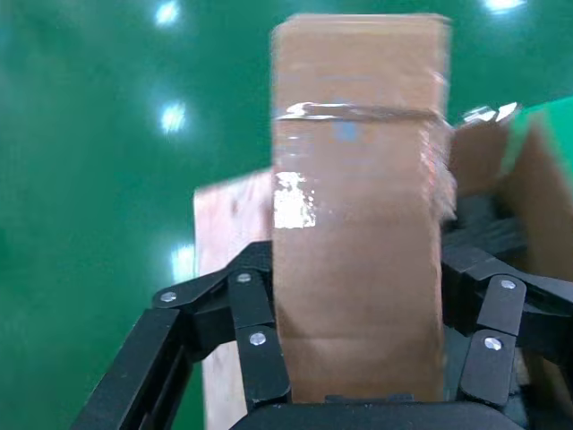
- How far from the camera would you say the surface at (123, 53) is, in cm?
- Roughly 81.8 cm
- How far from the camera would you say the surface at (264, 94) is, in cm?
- Roughly 68.3 cm
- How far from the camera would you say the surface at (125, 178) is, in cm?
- Roughly 73.1 cm
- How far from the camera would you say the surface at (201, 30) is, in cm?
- Roughly 76.7 cm
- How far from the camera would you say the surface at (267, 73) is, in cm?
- Roughly 69.4 cm
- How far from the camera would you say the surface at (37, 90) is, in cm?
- Roughly 86.9 cm
